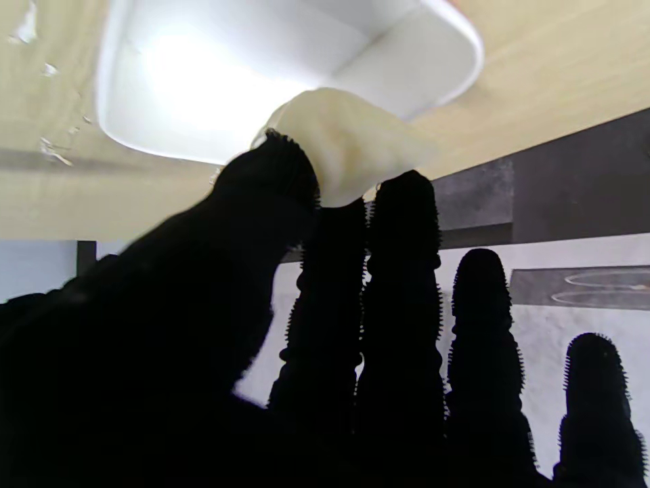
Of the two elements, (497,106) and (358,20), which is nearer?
(358,20)

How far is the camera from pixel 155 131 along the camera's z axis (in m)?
0.22

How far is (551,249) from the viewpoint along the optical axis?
1.082 ft

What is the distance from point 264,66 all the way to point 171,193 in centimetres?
32.2

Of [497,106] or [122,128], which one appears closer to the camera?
[122,128]

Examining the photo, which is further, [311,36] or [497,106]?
[497,106]

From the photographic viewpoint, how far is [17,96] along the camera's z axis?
0.26 metres

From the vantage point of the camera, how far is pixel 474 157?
1.248 feet

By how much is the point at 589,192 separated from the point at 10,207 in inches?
27.32

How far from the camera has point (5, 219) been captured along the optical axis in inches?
24.33

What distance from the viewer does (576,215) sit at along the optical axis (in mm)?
315

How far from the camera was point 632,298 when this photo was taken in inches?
10.68

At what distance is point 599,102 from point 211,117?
28.7cm

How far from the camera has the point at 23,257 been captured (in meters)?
0.98

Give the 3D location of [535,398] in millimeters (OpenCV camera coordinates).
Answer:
(197, 145, 323)

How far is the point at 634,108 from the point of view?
0.28 m

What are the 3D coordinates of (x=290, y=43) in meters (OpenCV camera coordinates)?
(-0.018, -0.104, 0.197)

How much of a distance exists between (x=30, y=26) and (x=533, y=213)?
0.39 metres

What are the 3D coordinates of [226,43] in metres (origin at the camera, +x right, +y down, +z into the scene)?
(-0.050, -0.103, 0.197)

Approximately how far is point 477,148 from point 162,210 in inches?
18.09

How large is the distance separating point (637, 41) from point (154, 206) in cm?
57.0
